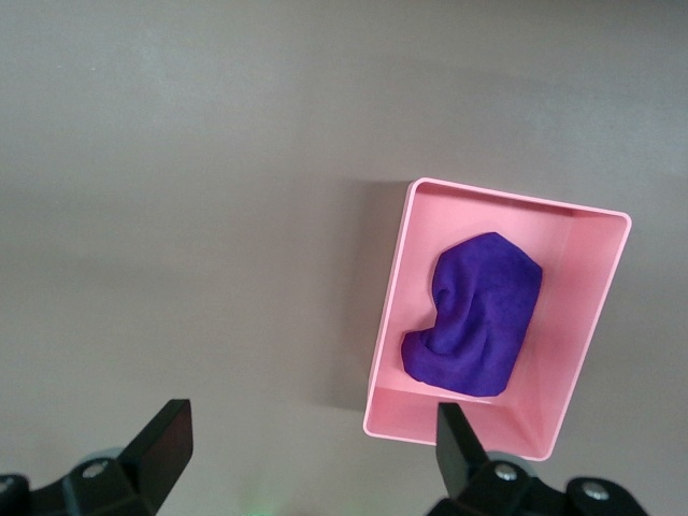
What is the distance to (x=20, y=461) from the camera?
0.66m

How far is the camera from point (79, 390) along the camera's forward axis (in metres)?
0.63

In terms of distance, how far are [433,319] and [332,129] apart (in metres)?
0.29

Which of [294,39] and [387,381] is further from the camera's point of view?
[387,381]

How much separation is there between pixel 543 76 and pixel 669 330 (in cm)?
39.8

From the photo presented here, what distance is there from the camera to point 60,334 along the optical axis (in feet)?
1.97

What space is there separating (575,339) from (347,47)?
0.45 metres

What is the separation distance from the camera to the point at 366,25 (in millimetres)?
489

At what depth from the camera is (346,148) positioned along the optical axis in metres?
0.53

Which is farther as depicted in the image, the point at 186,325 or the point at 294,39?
the point at 186,325

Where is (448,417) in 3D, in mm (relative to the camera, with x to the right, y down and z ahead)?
(33, 51, 134)

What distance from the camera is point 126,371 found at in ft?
2.02

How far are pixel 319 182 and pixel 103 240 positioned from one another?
0.31 meters

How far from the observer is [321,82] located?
0.51 metres

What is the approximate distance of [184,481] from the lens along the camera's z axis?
66.7 cm

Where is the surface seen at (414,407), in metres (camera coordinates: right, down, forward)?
(0.096, 0.210, 0.587)

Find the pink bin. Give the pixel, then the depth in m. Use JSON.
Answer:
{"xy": [586, 334], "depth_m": 0.480}
